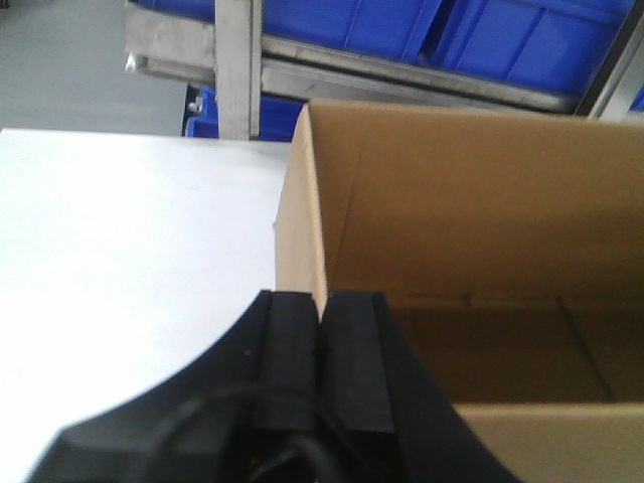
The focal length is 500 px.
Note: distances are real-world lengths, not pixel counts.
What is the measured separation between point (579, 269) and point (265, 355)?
527 mm

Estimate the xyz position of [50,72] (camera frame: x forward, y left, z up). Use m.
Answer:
(2.256, 1.171, 0.643)

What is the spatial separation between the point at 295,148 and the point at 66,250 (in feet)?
1.221

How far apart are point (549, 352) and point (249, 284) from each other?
34.2 centimetres

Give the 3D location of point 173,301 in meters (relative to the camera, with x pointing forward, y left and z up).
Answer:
(0.569, 0.157, -0.097)

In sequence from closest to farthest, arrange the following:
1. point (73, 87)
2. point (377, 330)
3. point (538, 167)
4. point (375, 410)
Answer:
1. point (375, 410)
2. point (377, 330)
3. point (538, 167)
4. point (73, 87)

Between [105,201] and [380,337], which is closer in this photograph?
[380,337]

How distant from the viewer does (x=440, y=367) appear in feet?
1.659

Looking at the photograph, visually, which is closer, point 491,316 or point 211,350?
point 211,350

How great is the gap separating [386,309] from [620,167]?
0.398m

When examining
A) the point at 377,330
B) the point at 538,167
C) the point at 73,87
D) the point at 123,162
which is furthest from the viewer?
the point at 73,87

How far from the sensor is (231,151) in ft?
2.587

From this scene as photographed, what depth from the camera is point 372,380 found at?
82 mm

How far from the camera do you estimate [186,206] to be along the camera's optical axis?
0.685 meters

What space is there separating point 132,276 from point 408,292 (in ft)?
1.045

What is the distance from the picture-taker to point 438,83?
0.853 meters

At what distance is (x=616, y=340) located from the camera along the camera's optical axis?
1.824 feet

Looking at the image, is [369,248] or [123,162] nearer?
[369,248]

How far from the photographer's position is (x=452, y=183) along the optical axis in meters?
0.427

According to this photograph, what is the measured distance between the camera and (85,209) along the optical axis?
0.652 m

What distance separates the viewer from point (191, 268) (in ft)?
1.995

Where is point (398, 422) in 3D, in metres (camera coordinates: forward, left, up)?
(0.071, -0.012, -0.029)

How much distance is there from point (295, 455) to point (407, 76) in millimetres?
826
